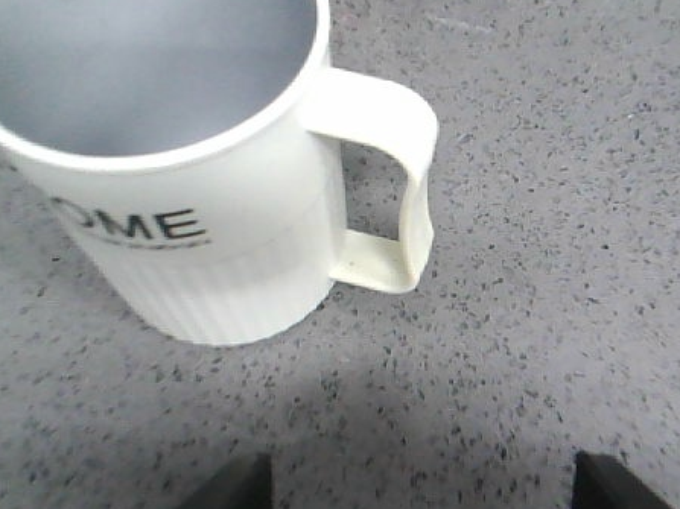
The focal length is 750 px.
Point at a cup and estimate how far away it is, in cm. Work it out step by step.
Position in the image: (152, 183)
Endpoints: (14, 163), (429, 163)
Span in the image = 429 - 14 = 415 px
Real span ~ 8.9 cm
Distance = focal length * real span / span in the image = 750 * 8.9 / 415 = 16.1 cm
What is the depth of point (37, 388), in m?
0.226
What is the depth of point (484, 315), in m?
0.237
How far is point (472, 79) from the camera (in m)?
0.281
